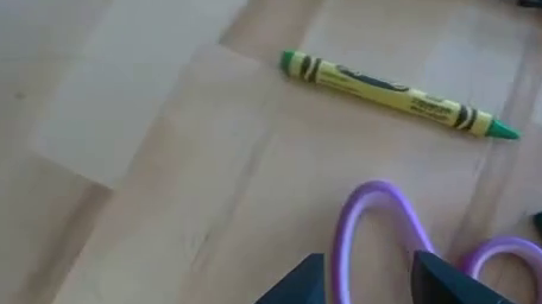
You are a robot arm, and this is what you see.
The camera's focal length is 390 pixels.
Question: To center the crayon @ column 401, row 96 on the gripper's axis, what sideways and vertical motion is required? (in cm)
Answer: Aligning the claw with the crayon @ column 401, row 96 in the gripper frame takes 1.6 centimeters right and 4.3 centimeters up.

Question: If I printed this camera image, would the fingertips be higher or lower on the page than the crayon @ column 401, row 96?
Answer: In the camera image, the fingertips appear lower than the crayon @ column 401, row 96.

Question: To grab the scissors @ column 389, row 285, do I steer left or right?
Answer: Easy: right.

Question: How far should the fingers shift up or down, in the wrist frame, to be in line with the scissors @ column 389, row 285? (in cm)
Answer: 1.8 centimeters down in the tool frame.

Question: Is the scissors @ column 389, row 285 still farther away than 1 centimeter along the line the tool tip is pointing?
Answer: yes

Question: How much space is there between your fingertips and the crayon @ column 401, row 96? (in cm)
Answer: The fingertips are 6.8 centimeters from the crayon @ column 401, row 96.

